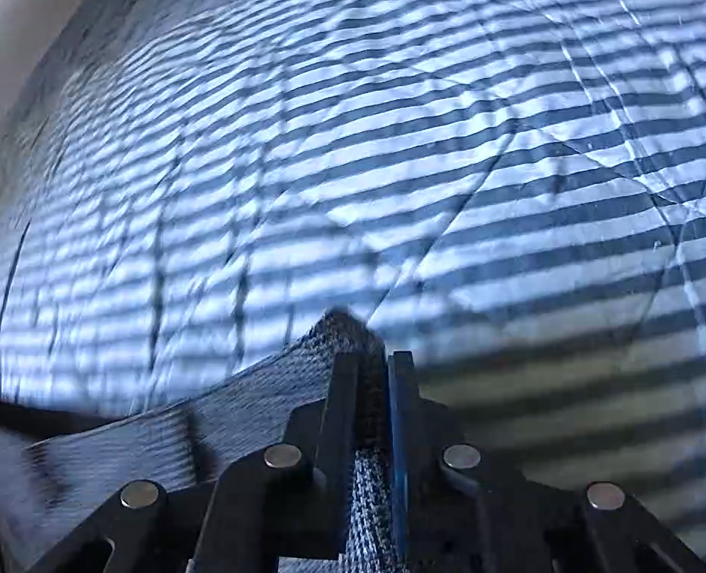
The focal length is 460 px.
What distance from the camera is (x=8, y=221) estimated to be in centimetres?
45.1

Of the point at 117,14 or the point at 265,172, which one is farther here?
the point at 117,14

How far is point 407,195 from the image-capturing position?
234mm

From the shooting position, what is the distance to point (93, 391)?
0.27 meters

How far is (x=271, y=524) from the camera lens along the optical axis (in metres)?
0.07

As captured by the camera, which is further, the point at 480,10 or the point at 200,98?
the point at 200,98

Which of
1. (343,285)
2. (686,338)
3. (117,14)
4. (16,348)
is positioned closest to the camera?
(686,338)

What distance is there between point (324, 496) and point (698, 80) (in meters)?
0.27

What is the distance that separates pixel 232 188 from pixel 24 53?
2.939 feet

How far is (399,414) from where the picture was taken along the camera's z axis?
0.306 ft

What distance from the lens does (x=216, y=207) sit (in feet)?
0.95

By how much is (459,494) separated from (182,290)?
0.24 metres

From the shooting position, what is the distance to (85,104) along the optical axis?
48.0 cm

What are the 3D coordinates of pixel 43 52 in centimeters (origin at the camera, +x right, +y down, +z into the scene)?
(-71.1, -51.3, 78.3)

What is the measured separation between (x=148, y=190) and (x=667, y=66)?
1.206 feet

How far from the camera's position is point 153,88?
40.7 centimetres

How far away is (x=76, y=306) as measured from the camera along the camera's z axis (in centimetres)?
31.8

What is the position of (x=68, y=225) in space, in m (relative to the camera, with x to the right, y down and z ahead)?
(-0.264, -0.052, 0.371)

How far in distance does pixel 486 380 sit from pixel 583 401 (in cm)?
4.1

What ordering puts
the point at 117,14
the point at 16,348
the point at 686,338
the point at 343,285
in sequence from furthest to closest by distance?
1. the point at 117,14
2. the point at 16,348
3. the point at 343,285
4. the point at 686,338

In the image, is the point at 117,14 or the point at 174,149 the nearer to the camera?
the point at 174,149

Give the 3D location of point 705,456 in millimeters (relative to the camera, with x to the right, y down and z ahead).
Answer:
(134, 69, 133)

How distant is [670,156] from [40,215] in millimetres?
537
